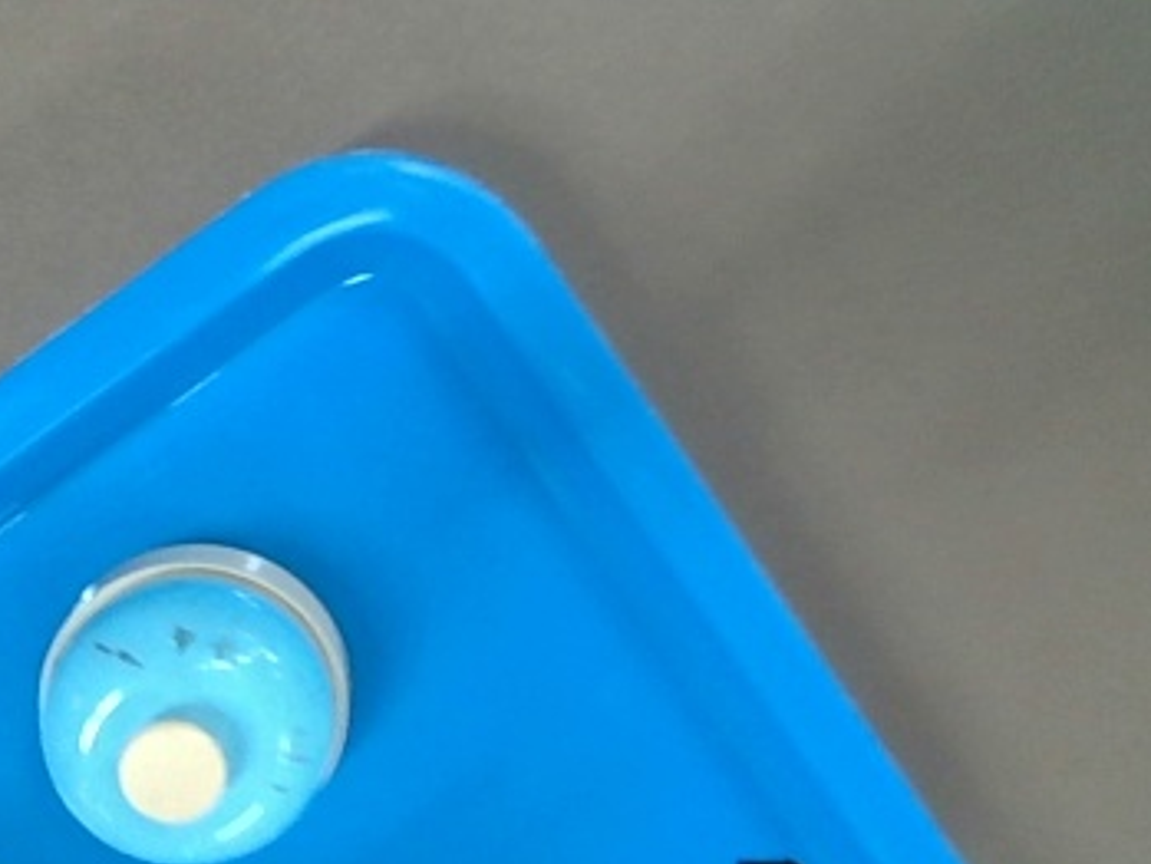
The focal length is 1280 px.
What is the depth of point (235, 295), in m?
0.23
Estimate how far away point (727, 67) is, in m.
0.26
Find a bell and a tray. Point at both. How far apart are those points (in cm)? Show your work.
Bell: pixel (199, 704), depth: about 23.9 cm
Tray: pixel (700, 519), depth: about 24.7 cm
Difference in the image plane: about 10.1 cm
Depth difference = 24.7 - 23.9 = 0.8 cm
Total distance = sqrt(difference in the image plane^2 + depth difference^2) = sqrt(10.1^2 + 0.8^2) = 10.1 cm
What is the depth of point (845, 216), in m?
0.27
